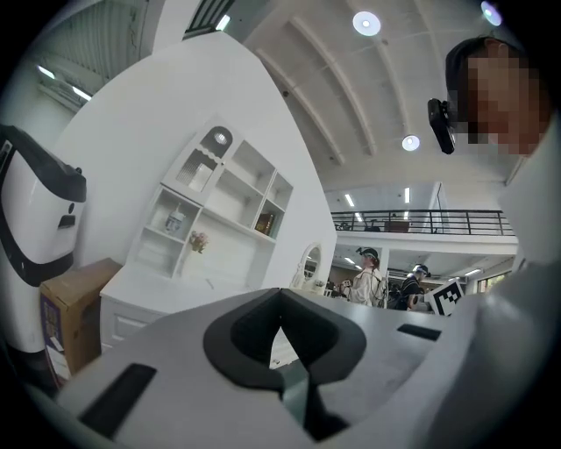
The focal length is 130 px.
<question>depth from camera for pixel (343, 107)
Answer in m. Answer in JSON.</question>
<answer>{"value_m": 3.62}</answer>
<question>Pixel (302, 272) is less than 0.8 meters from camera, true? Answer in JSON.</question>
<answer>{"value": false}</answer>
<question>Tell me how much more distant pixel (306, 271) is than pixel (202, 226). Answer in m. Answer in JSON.</question>
<answer>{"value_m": 1.05}</answer>
<question>Which of pixel (237, 181) and pixel (364, 189) is at the front, depth-wise? Answer in JSON.</question>
<answer>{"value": "pixel (237, 181)"}</answer>
<question>How far is pixel (337, 209) from where the picture was taken, in m? Answer in JSON.</question>
<answer>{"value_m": 6.21}</answer>
